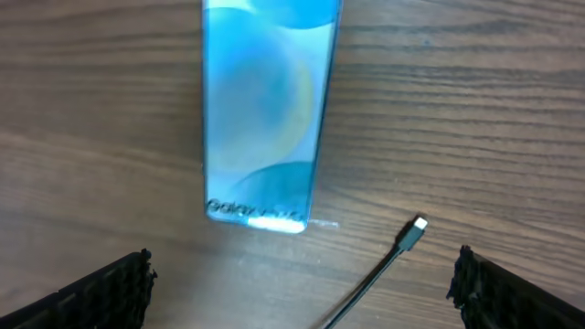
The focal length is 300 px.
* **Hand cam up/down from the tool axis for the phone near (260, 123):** up
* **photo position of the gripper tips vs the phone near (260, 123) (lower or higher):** lower
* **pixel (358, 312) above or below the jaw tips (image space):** below
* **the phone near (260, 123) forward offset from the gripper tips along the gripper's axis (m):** 0.109
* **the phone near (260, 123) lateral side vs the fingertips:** left
